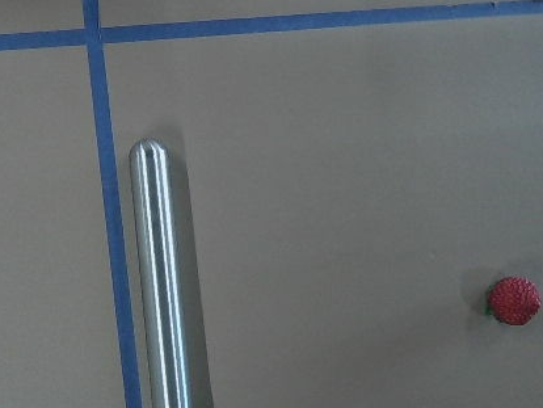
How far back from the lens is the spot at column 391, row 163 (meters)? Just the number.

0.411

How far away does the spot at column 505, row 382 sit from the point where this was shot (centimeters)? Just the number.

42.6

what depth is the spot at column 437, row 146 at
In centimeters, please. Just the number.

41.7

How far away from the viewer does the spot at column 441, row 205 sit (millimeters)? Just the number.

417

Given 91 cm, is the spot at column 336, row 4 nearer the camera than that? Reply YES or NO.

YES.

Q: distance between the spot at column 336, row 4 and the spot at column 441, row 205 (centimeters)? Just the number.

15.0

